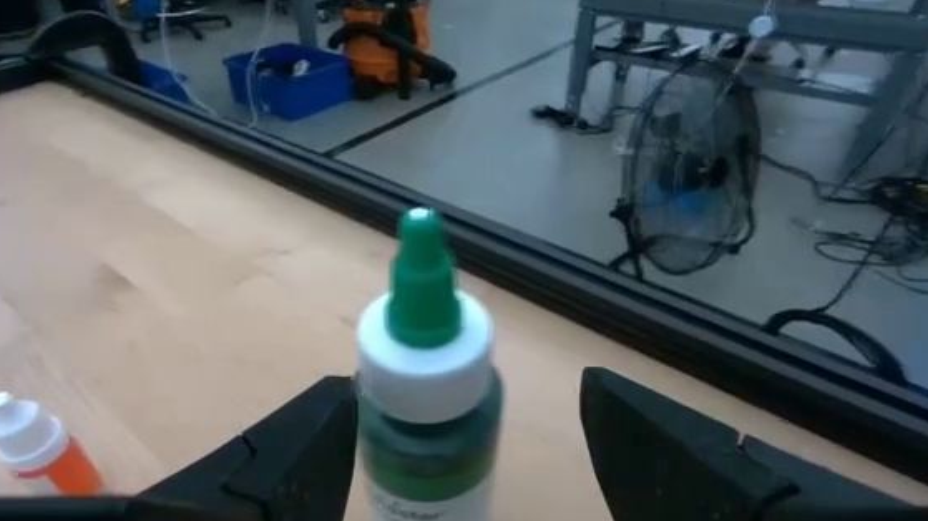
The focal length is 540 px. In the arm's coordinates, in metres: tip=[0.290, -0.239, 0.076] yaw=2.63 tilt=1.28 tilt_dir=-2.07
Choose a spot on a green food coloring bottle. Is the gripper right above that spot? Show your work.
Green food coloring bottle: pixel (420, 442)
Spot straight below the gripper: (473, 389)
Error right in the picture ≈ -0.011 m
Error up in the picture ≈ -0.005 m
Picture right, in the arm's axes = (cos(yaw), sin(yaw)) = (cos(2.63), sin(2.63)) = (-0.872, 0.490)
Picture up, in the arm's axes = (-sin(yaw), cos(yaw)) = (-0.490, -0.872)
Move = error right * picture right + error up * picture up = -0.011 * (-0.872, 0.490) + (-0.005) * (-0.490, -0.872) = (0.012, -0.001) m
Target = tip + move = (0.290, -0.239) + (0.012, -0.001) = (0.302, -0.240) m
Distance to move = sqrt(0.012^2 + (-0.001)^2) = 0.012 m
Lined up (within 0.02 m)? 0.012 < 0.02, so yes
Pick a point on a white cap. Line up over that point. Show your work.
White cap: pixel (37, 447)
Spot straight below the gripper: (473, 389)
Error right in the picture ≈ -0.131 m
Error up in the picture ≈ 0.026 m, after correcting for the viewing angle (in raw pixels, the point is below the landing spot)
Picture right, in the arm's axes = (cos(yaw), sin(yaw)) = (cos(2.63), sin(2.63)) = (-0.872, 0.490)
Picture up, in the arm's axes = (-sin(yaw), cos(yaw)) = (-0.490, -0.872)
Move = error right * picture right + error up * picture up = -0.131 * (-0.872, 0.490) + 0.026 * (-0.490, -0.872) = (0.101, -0.087) m
Target = tip + move = (0.290, -0.239) + (0.101, -0.087) = (0.391, -0.326) m
Distance to move = sqrt(0.101^2 + (-0.087)^2) = 0.133 m
Lined up before moving (within 0.02 m)? 0.133 >= 0.02, so no
